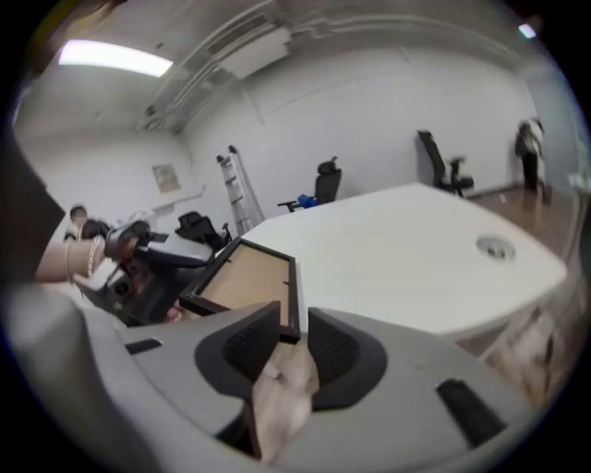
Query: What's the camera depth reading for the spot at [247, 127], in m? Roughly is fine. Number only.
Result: 2.0
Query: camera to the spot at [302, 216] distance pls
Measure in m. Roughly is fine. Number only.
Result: 0.6
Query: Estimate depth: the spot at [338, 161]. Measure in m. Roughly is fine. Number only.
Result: 1.9
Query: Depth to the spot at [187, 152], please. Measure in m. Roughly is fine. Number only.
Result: 2.3
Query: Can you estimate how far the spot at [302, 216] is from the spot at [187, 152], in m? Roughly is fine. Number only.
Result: 3.4
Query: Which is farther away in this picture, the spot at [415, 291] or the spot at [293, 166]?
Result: spot at [293, 166]
